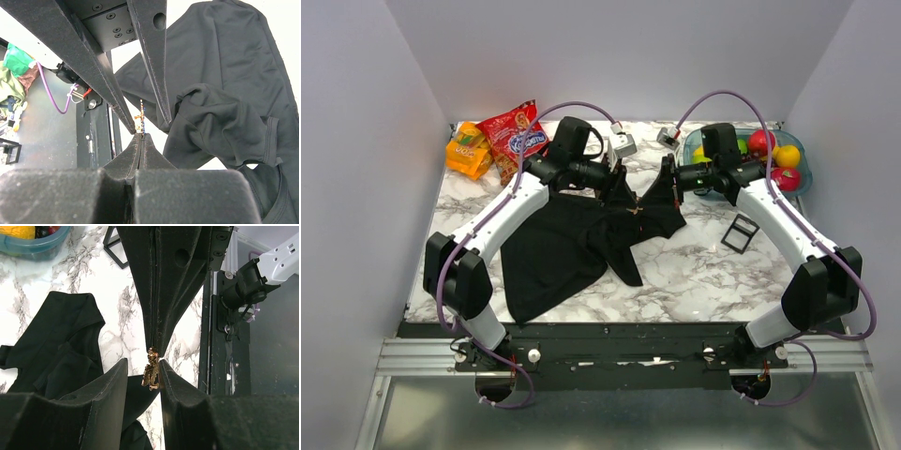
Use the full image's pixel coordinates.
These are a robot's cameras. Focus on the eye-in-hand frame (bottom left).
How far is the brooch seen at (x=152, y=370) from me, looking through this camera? 14.6 centimeters
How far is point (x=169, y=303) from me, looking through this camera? 11.5 centimeters
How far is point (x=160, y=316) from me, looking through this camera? 12.3 centimeters
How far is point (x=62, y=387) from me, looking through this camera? 29.6 centimeters
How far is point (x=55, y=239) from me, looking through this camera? 31.6 centimeters
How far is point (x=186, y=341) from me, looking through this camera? 45.1 centimeters
